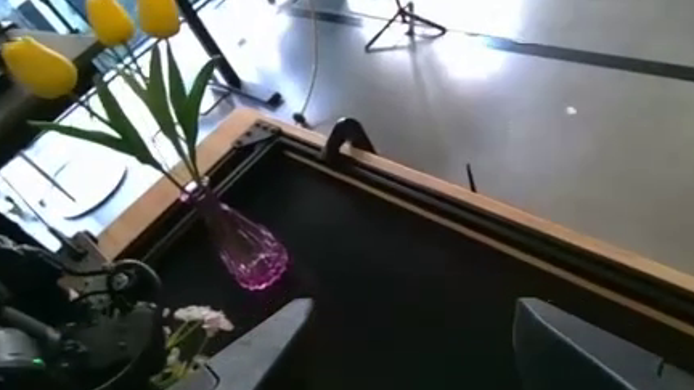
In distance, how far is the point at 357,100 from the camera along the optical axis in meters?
2.40

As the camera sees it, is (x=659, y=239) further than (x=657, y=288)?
Yes

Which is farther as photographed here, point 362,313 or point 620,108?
point 620,108

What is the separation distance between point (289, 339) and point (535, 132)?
74.62 inches

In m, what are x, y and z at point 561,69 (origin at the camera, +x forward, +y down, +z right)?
(2.005, -0.485, 0.834)

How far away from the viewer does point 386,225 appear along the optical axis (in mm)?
607

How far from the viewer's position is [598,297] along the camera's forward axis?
44.3cm

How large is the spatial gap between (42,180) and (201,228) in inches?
101.62

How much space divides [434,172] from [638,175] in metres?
0.67

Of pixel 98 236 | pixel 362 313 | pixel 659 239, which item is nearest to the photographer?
pixel 362 313

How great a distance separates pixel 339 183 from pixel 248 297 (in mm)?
188

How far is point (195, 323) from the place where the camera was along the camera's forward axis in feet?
1.90

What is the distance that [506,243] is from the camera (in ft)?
1.71

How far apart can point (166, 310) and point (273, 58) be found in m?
2.52

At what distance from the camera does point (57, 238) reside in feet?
2.68

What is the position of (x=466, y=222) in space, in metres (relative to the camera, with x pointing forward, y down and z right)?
(0.552, 0.030, 0.129)

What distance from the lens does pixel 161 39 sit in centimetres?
46.6

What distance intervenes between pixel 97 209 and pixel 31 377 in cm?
241.4

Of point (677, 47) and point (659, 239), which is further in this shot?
point (677, 47)

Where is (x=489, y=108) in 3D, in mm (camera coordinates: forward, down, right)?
(2017, -334, 554)

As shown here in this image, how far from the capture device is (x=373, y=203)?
2.102ft

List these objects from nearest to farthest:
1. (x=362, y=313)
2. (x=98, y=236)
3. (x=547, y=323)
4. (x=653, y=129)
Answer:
(x=547, y=323) < (x=362, y=313) < (x=98, y=236) < (x=653, y=129)

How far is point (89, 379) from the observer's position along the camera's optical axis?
1.280 ft
